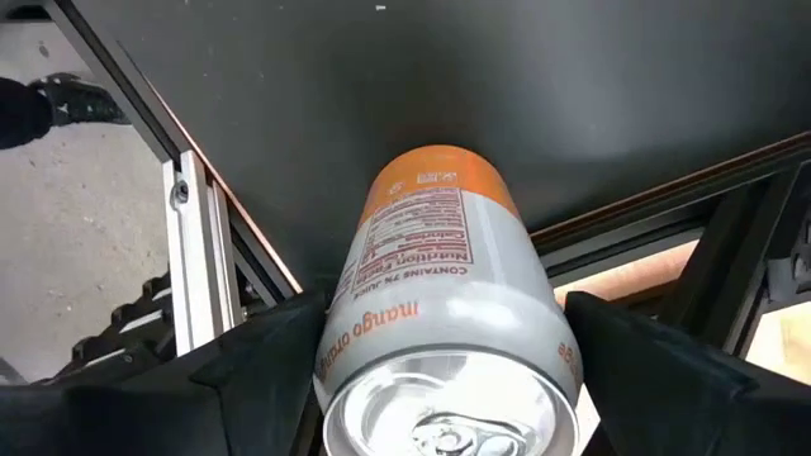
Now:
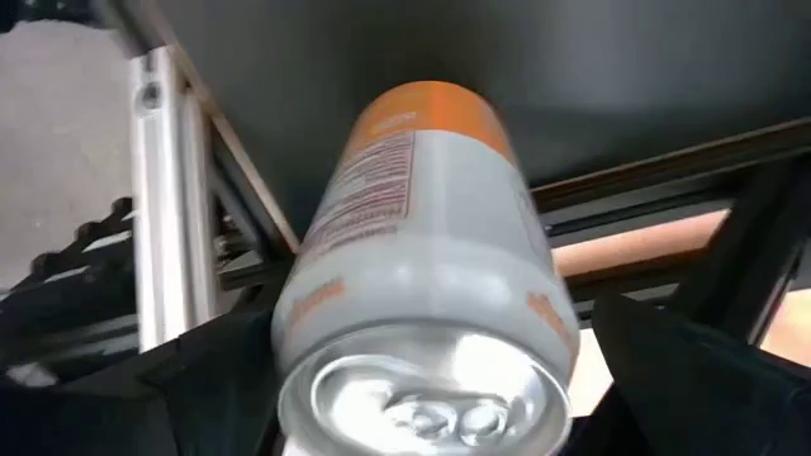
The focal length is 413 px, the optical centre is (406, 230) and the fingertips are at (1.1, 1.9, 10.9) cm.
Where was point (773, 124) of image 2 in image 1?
[747, 152]
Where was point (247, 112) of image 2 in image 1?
[262, 190]
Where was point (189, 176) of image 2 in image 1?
[215, 256]
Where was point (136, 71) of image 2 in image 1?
[168, 173]
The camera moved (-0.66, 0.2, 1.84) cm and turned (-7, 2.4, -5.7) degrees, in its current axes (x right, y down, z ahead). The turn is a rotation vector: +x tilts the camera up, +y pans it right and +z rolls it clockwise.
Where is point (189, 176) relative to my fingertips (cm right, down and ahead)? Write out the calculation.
In image 1: (215, 256)
Lens distortion: small
With the camera's turn undone = (215, 256) rotated by (7, -2.4, 5.7) degrees = (194, 185)
Disparity in y = 185 − 176 = 9 px, too small to triangulate
Depth ≈ 18.1 cm
Right of the camera = (x − centre x) × depth ÷ focal length = (189 − 406) × 18.1 ÷ 413 = -9.5 cm
Down from the camera = (y − centre y) × depth ÷ focal length = (176 − 230) × 18.1 ÷ 413 = -2.4 cm
From the fingertips = (right, down, depth) − fingertips = (-9.5, -2.4, 18.1) − (1.1, 1.9, 10.9) = (-10.6, -4.3, 7.2) cm
Would closing now pinch that exact spot? no
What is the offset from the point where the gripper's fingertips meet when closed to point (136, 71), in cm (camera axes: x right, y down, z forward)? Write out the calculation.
In image 1: (168, 173)
Lens distortion: small, but there's too little parallax to triangulate reliably
Depth ≈ 16.4 cm
Right of the camera ≈ -10.9 cm
Down from the camera ≈ -6.4 cm
From the fingertips = (right, down, depth) − fingertips = (-10.9, -6.4, 16.4) − (1.1, 1.9, 10.9) = (-12.0, -8.3, 5.5) cm
Would closing now pinch that exact spot? no
